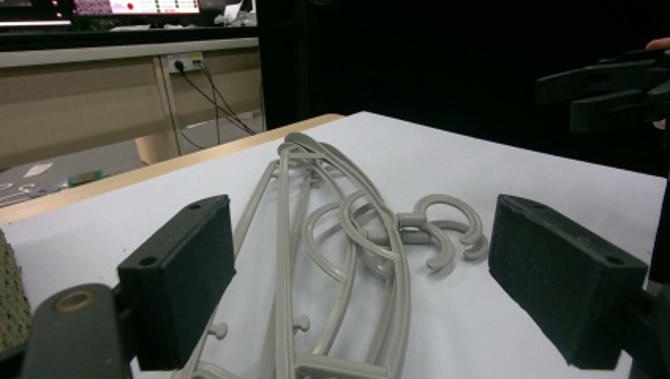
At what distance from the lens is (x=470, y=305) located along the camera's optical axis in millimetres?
259

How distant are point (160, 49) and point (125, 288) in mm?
1587

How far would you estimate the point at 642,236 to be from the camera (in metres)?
0.34

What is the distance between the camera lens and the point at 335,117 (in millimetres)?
758

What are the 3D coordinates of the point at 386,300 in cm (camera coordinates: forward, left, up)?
(25.8, -4.0, -8.5)

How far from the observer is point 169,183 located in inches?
16.88

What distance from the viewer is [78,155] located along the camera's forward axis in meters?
1.95

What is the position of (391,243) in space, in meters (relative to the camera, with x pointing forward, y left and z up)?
(0.307, -0.052, -0.050)

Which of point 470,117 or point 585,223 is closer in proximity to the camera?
point 585,223

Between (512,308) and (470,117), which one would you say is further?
(470,117)

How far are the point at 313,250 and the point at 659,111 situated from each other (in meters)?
0.26

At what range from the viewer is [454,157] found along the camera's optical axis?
0.52m

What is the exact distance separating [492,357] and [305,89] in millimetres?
1386

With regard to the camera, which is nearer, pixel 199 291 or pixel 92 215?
pixel 199 291

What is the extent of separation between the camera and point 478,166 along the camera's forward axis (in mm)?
487

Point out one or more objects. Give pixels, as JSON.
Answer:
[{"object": "hangers", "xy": [346, 236]}]

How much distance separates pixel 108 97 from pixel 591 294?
5.246ft

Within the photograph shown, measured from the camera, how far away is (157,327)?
0.215 feet
